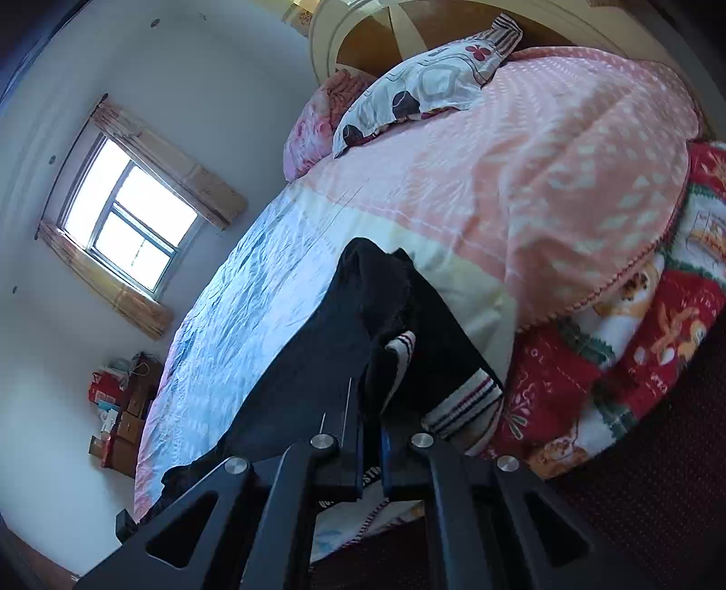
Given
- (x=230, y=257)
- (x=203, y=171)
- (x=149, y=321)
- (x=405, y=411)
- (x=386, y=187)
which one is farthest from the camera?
(x=149, y=321)

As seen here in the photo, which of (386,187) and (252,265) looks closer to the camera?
(386,187)

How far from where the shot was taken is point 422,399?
0.358ft

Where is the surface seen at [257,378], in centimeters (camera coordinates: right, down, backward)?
(-13.2, 8.0, -31.3)

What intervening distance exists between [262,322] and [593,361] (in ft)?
1.48

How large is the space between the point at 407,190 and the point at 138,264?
9.365 feet

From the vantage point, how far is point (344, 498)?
61 mm

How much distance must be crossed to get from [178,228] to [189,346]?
1790 mm

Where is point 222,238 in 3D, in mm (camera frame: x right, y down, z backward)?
(-1269, -655, -2167)

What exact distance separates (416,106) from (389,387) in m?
0.56

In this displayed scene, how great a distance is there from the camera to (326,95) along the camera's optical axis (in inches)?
34.34

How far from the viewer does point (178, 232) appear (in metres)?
2.06

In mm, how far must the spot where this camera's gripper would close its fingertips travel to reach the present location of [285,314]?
241

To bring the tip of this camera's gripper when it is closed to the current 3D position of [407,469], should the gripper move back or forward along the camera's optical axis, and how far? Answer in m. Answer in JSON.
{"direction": "back", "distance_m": 0.063}

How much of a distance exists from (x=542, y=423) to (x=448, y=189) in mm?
173

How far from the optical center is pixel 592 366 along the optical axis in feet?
0.31

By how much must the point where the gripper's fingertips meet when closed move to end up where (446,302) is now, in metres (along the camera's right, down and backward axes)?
(0.038, -0.041, -0.001)

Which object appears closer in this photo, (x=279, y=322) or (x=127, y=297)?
(x=279, y=322)

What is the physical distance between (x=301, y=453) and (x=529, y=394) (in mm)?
100

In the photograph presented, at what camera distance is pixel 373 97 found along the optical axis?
20.72 inches

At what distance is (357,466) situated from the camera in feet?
0.23

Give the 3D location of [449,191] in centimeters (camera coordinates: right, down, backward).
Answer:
(6.4, -9.2, -19.2)

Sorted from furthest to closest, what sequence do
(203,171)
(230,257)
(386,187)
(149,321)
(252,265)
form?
(149,321), (203,171), (230,257), (252,265), (386,187)

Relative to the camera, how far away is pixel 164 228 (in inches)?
77.99

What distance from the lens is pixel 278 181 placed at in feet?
6.96

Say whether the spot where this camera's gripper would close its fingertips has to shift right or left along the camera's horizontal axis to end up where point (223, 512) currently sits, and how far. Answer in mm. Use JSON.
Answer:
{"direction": "left", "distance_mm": 34}

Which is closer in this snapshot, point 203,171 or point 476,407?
point 476,407
